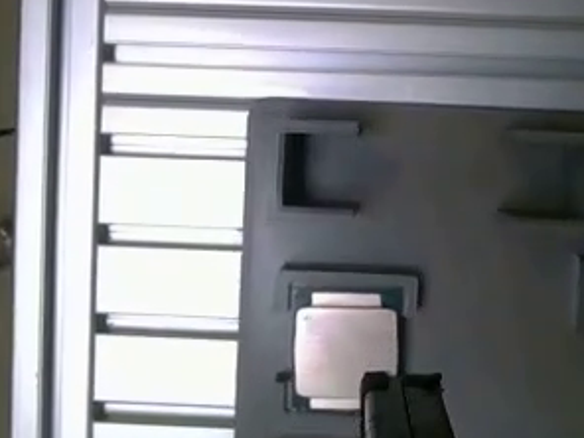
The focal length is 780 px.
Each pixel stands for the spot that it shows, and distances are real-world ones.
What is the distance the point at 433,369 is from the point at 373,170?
0.294 feet

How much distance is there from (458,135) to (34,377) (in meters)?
0.214

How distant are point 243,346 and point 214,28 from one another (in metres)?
0.138

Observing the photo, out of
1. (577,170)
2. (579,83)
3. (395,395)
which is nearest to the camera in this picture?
(395,395)

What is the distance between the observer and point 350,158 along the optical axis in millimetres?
332

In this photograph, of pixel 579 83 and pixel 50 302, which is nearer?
pixel 579 83

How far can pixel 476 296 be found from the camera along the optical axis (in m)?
0.333

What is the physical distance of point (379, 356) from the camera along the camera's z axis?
1.059ft

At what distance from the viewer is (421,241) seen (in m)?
0.332

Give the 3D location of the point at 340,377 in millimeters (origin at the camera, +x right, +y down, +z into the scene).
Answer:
(20, 65, 325)

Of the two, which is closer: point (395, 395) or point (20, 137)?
point (395, 395)

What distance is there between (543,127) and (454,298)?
83mm

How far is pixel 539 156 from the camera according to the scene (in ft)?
1.067

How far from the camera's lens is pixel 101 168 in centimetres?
34.8

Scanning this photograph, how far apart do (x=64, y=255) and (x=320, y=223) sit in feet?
0.379

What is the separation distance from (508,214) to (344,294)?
76 millimetres

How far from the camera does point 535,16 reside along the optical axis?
1.068 feet

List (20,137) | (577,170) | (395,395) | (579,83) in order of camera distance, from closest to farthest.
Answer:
(395,395) → (577,170) → (579,83) → (20,137)

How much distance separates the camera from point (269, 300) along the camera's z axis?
33.9 cm

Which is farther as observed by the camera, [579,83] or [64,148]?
[64,148]

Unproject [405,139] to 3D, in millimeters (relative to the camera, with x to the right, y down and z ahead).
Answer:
(49, -34, 329)

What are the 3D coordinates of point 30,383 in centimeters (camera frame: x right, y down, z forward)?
(-11.5, 7.2, 35.7)

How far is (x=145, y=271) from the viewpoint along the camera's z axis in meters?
0.351
